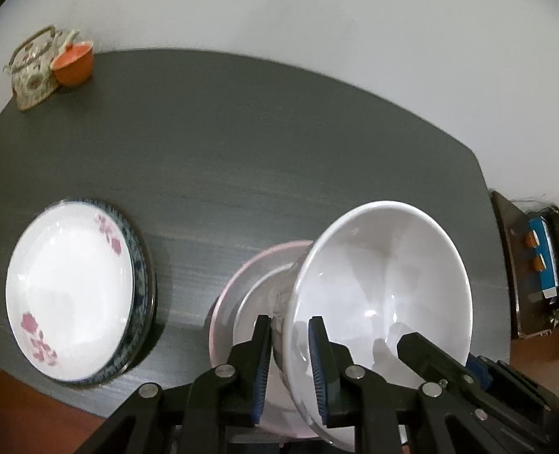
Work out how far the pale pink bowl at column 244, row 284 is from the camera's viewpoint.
In camera coordinates, the pale pink bowl at column 244, row 284 has a depth of 197 mm.

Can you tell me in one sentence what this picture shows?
A black robotic gripper is at a white bowl tilted over a pale pink dish on a dark grey table, with a flower-patterned white plate off to the left.

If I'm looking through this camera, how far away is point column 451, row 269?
Point column 451, row 269 has a depth from the camera of 128 mm.

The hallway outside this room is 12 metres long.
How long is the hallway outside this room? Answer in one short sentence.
The hallway is 12 metres long.

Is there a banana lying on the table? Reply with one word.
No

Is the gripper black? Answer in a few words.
Yes, it is black.

